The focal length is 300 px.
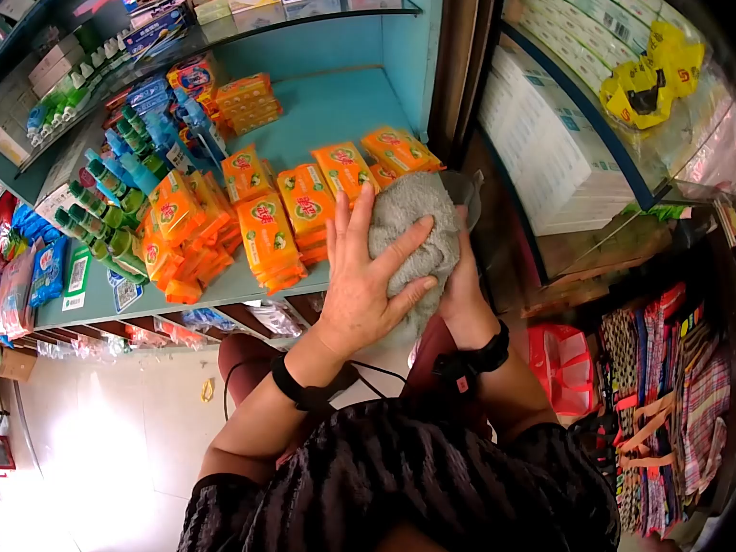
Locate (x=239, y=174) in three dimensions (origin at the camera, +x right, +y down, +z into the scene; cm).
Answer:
(-20.4, -16.6, 42.4)

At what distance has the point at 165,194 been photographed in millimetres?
348

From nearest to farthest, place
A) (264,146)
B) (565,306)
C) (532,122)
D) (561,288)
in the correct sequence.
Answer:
(532,122), (264,146), (561,288), (565,306)

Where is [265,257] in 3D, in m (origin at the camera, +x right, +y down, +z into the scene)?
(-0.134, -0.024, 0.369)

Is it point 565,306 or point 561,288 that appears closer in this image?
point 561,288

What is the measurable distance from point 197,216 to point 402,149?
34.2 cm

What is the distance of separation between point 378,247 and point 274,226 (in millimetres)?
181

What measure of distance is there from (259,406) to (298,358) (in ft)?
0.244

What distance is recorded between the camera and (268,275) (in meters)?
0.399

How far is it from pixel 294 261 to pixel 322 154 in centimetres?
18.0

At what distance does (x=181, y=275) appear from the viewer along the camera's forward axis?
1.318 ft

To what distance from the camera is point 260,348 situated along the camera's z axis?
23.97 inches

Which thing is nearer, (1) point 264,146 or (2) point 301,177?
(2) point 301,177

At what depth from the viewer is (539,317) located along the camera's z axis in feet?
3.383

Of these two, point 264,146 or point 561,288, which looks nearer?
point 264,146

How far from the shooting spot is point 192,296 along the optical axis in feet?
1.397

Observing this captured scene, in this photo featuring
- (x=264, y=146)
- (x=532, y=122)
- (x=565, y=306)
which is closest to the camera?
(x=532, y=122)

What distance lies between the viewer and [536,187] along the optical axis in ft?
1.388

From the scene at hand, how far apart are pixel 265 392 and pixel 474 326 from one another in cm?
24.6

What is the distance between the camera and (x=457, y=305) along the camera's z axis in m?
0.317

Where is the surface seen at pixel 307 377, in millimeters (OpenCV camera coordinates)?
(-62, 105, 286)

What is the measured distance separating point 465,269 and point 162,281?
1.352 feet

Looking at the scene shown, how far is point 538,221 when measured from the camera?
1.450ft
